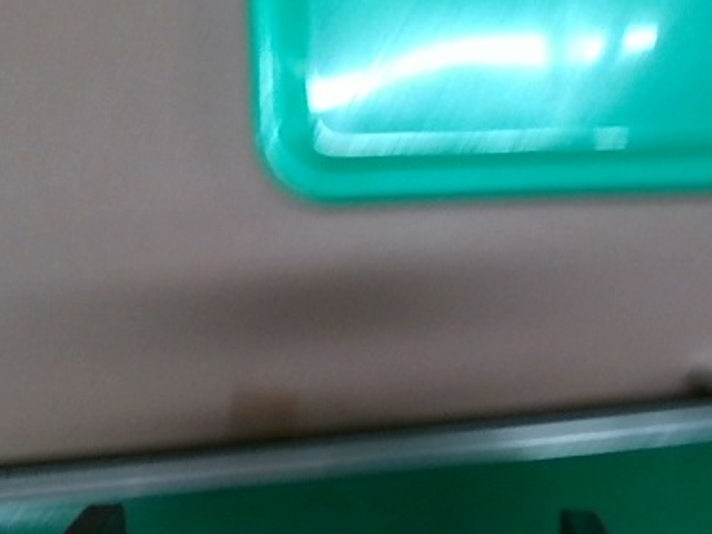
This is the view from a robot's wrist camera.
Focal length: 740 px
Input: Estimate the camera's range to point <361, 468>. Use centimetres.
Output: Around 25.9 centimetres.
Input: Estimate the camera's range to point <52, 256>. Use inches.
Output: Around 13.0 inches.
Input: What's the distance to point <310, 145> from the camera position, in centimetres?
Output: Around 31.1 centimetres.
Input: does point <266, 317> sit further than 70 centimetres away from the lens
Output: No.
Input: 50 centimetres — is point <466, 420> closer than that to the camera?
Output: Yes.
